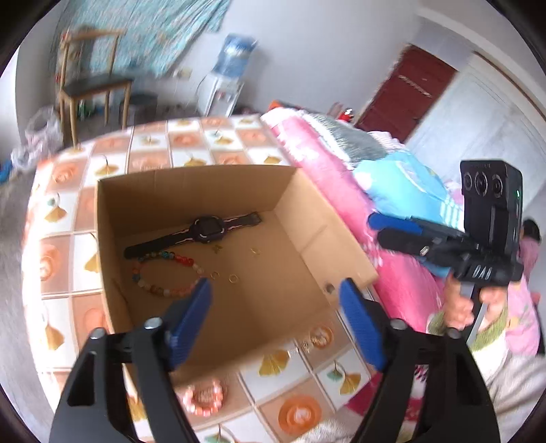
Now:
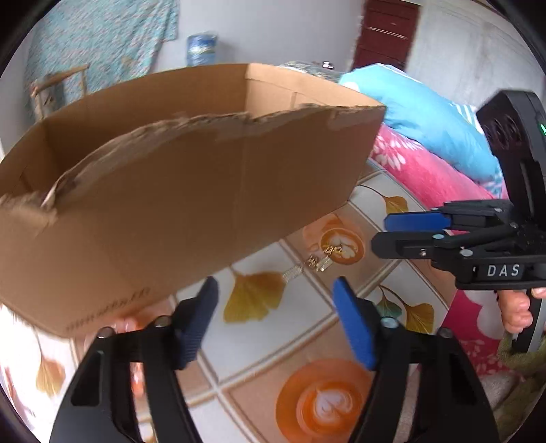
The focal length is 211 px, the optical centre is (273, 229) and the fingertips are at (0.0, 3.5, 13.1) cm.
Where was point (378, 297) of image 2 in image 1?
[332, 368]
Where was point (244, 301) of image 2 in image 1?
[269, 365]
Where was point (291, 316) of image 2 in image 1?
[289, 374]
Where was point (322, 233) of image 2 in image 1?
[311, 327]
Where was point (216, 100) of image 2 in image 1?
[260, 194]
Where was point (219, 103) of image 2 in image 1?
[261, 197]
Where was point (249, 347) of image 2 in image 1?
[270, 388]
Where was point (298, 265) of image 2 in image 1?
[296, 346]
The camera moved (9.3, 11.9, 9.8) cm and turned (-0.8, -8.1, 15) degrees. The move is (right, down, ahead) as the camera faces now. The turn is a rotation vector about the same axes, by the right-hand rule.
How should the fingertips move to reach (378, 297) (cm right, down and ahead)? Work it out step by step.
Match in image 1: (332, 368)
Lens distortion: too large to triangulate
Estimated depth ≈ 14.8 cm
Right of the camera ≈ 8.5 cm
Down from the camera ≈ 5.5 cm
From the fingertips = (right, down, depth) − fingertips = (8.5, 5.5, 14.8) − (0.0, 3.5, 13.1) = (8.5, 2.0, 1.7) cm
Would closing now pinch that exact spot? no
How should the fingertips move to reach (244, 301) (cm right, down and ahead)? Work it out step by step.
Match in image 1: (269, 365)
Lens distortion: too large to triangulate
Estimated depth ≈ 13.6 cm
Right of the camera ≈ -2.0 cm
Down from the camera ≈ 4.9 cm
From the fingertips = (right, down, depth) − fingertips = (-2.0, 4.9, 13.6) − (0.0, 3.5, 13.1) = (-2.0, 1.4, 0.5) cm
Would closing now pinch that exact spot? maybe
